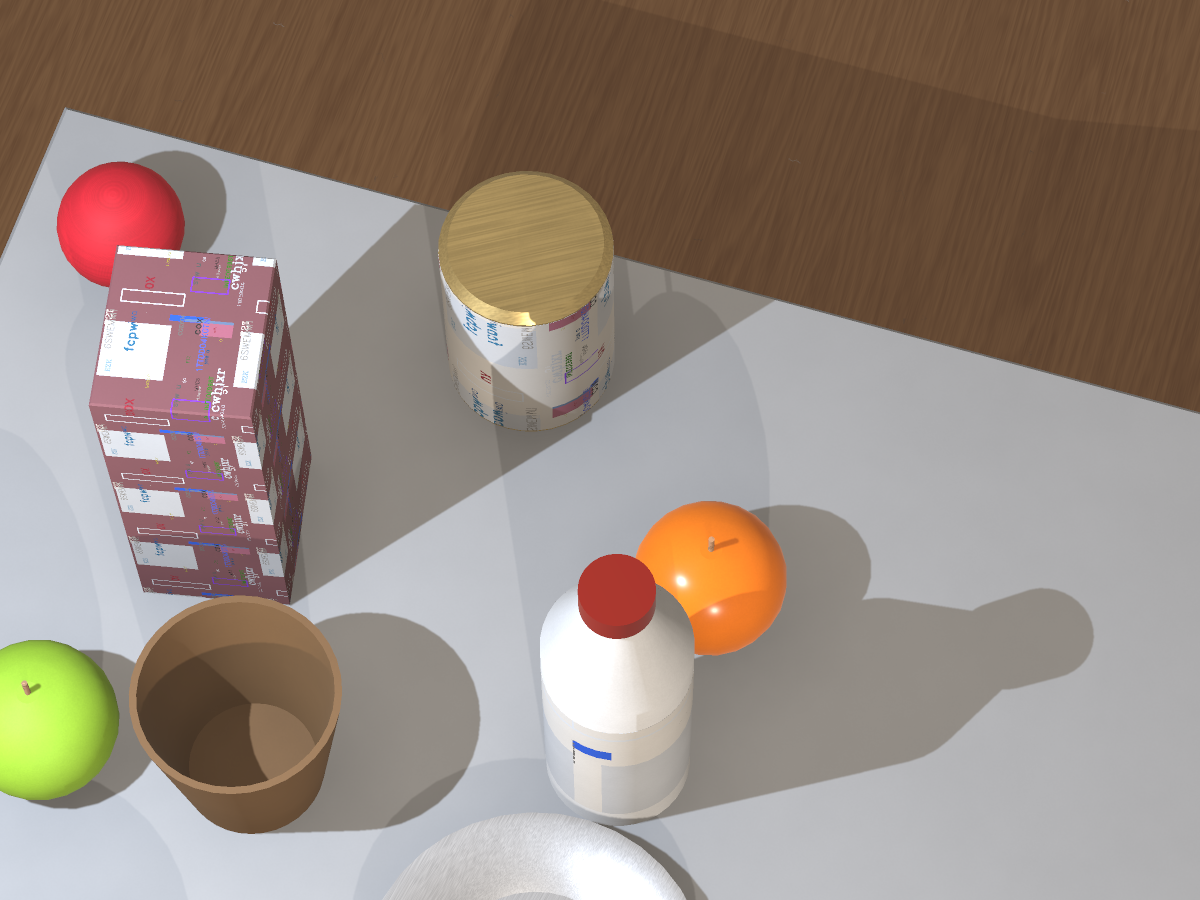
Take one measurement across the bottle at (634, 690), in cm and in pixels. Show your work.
Real size ≈ 5.9 cm
Edges: (542, 690), (692, 690)
Size in the image = 692 - 542 = 150 px
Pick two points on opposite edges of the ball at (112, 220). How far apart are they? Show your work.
Real size ≈ 5.6 cm
Edges: (61, 248), (172, 189)
Size in the image = sqrt((172 - 61)^2 + (248 - 189)^2) = 126 px
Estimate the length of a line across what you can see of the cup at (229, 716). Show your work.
Real size ≈ 9.5 cm
Edges: (205, 817), (258, 597)
Size in the image = sqrt((258 - 205)^2 + (817 - 597)^2) = 226 px
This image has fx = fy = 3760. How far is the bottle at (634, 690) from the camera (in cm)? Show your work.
Distance from the camera = focal length * real size / size in the image = 3760 * 5.9 / 150 = 147.9 cm
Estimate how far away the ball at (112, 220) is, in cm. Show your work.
Distance from the camera = focal length * real size / size in the image = 3760 * 5.6 / 126 = 167.1 cm
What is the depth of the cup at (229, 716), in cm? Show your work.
Distance from the camera = focal length * real size / size in the image = 3760 * 9.5 / 226 = 158.1 cm
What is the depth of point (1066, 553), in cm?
163.9
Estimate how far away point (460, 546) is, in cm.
164.3
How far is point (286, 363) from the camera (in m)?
1.551
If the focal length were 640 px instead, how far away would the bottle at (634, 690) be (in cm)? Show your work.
Distance from the camera = focal length * real size / size in the image = 640 * 5.9 / 150 = 25.2 cm
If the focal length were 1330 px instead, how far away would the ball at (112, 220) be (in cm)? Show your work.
Distance from the camera = focal length * real size / size in the image = 1330 * 5.6 / 126 = 59.1 cm
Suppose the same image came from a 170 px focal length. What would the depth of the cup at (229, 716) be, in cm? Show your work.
Distance from the camera = focal length * real size / size in the image = 170 * 9.5 / 226 = 7.1 cm
